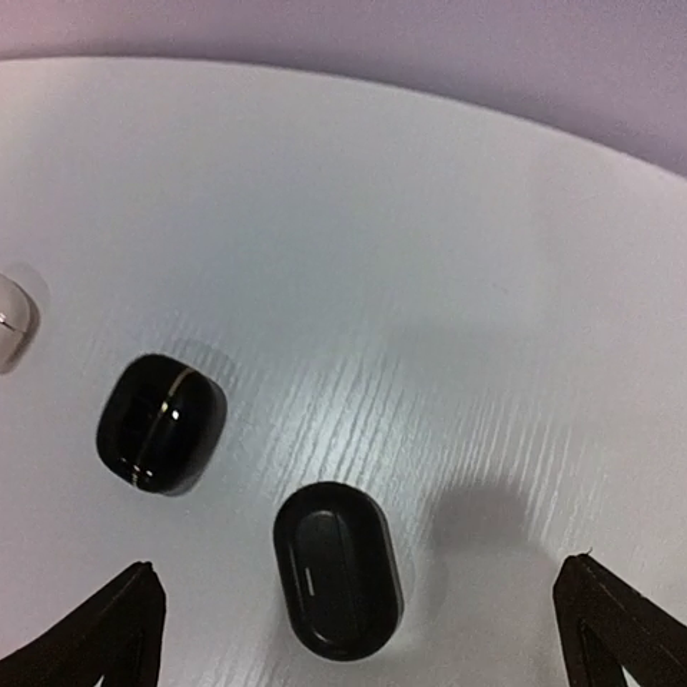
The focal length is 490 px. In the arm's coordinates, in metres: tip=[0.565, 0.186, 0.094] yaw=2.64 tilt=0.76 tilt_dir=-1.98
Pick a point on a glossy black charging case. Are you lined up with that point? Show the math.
Glossy black charging case: pixel (331, 536)
Spot straight below the gripper: (377, 557)
Error right in the picture ≈ -0.015 m
Error up in the picture ≈ 0.007 m
Picture right, in the arm's axes = (cos(yaw), sin(yaw)) = (cos(2.64), sin(2.64)) = (-0.877, 0.481)
Picture up, in the arm's axes = (-sin(yaw), cos(yaw)) = (-0.481, -0.877)
Move = error right × picture right + error up × picture up = -0.015 × (-0.877, 0.481) + 0.007 × (-0.481, -0.877) = (0.010, -0.013) m
Target = tip + move = (0.565, 0.186) + (0.010, -0.013) = (0.575, 0.173) m
Length of the move = √(0.010² + (-0.013)²) = 0.016 m
Lined up (within 0.02 m)? 0.016 < 0.02, so yes
